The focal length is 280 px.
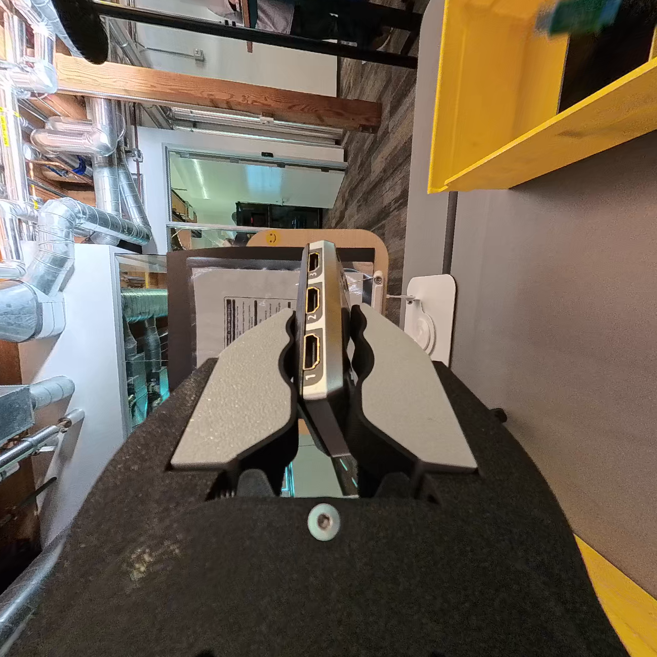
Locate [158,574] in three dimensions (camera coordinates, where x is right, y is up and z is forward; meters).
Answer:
(-0.026, -0.038, 0.043)

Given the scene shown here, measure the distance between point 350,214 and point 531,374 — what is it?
3780 mm

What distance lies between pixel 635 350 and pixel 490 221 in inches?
8.89

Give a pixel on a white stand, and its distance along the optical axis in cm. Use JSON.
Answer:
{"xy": [430, 312], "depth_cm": 51.5}

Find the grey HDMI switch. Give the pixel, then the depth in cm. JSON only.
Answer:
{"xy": [321, 320], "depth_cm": 10.2}

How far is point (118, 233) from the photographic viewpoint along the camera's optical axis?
269.5 cm

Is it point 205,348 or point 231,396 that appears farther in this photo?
point 205,348

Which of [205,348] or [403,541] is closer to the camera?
[403,541]

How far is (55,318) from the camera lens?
7.470 feet

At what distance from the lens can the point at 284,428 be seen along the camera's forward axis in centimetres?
7.0

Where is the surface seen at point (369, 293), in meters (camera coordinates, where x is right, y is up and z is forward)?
(0.062, 0.054, 0.421)

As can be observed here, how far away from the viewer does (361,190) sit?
10.736ft

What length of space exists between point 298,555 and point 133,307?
433.5cm

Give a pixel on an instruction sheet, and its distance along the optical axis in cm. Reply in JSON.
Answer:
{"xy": [245, 309], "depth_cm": 45.8}

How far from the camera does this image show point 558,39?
0.286 m

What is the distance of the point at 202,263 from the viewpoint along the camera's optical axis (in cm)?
45.1

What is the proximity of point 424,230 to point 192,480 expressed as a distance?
1.892 feet

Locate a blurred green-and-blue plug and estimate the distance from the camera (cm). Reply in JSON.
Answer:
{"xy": [576, 16], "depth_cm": 17.5}

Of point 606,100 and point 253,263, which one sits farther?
point 253,263

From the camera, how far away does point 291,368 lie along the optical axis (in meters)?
0.103

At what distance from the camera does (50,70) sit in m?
1.963
